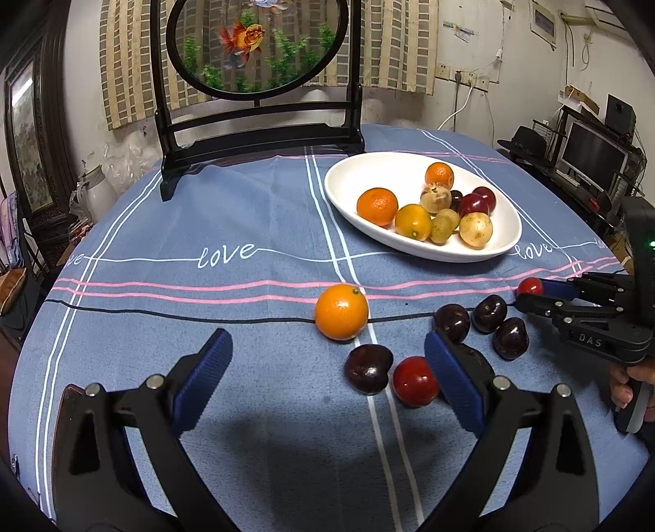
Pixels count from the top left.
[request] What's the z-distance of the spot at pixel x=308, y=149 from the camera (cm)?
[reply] approx. 46.4 cm
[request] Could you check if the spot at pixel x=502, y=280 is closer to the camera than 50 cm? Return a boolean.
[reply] true
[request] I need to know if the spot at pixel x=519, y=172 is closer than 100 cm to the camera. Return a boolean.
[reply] true
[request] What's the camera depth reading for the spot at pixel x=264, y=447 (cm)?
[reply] approx. 11.5 cm
